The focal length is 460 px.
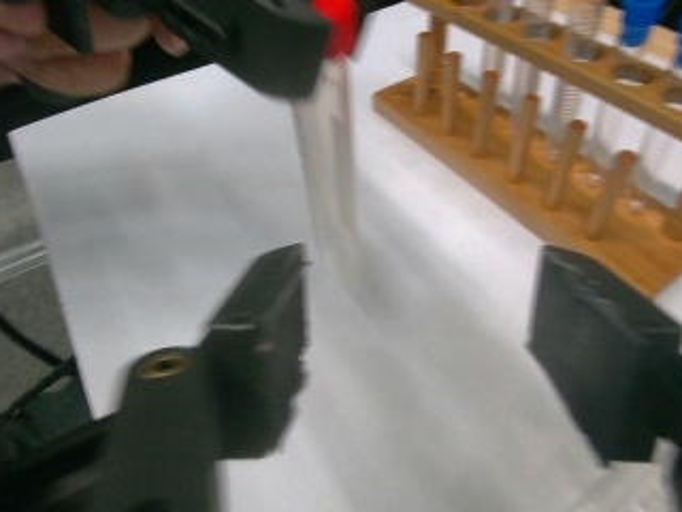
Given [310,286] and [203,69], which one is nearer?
[310,286]

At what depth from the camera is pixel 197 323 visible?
0.26m

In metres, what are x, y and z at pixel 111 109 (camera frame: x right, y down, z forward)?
(-0.191, -0.123, 0.402)

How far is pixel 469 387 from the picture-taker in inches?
8.59

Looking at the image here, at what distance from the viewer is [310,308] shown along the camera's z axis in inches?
10.08

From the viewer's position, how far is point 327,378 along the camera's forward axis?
229 millimetres

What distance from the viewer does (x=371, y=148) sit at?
34.1 cm

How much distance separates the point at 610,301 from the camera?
0.07m

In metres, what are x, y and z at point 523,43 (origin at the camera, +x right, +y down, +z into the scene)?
(0.104, -0.121, 0.255)

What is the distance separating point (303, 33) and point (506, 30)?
0.21m

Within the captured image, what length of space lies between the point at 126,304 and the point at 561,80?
0.27 meters

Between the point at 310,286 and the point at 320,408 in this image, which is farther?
the point at 310,286

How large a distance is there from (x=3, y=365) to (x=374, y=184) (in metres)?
1.05

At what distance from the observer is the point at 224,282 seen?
273mm

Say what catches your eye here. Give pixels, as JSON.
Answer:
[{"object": "tube", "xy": [335, 161]}, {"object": "rack", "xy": [582, 169]}]

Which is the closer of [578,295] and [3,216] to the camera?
[578,295]

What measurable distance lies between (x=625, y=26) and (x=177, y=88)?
1.147 feet

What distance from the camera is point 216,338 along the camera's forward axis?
0.07 meters
